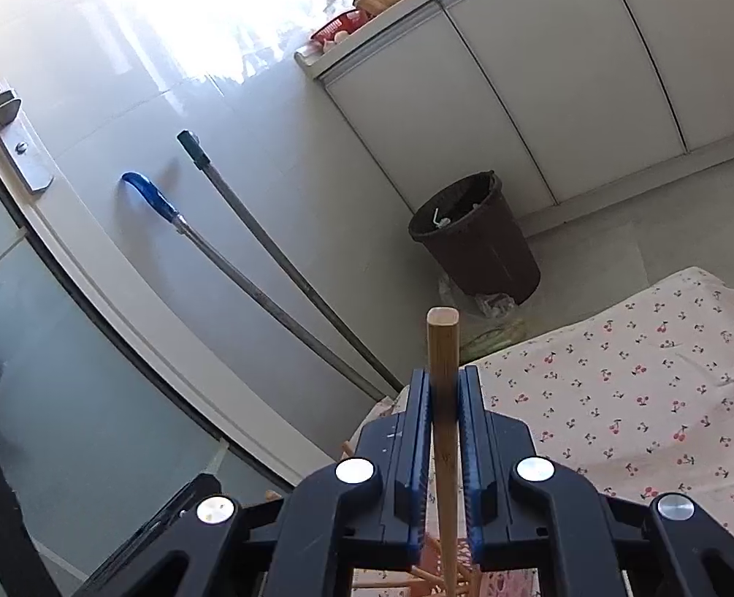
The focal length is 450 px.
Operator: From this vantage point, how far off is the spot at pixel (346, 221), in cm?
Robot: 107.3 cm
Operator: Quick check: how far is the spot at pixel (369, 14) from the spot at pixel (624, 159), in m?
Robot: 0.801 m
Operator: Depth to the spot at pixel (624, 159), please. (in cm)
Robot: 98.8 cm
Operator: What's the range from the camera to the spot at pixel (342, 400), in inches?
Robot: 34.3 in
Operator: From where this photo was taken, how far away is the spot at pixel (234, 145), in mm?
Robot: 854 mm
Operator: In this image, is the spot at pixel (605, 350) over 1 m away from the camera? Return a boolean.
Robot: false
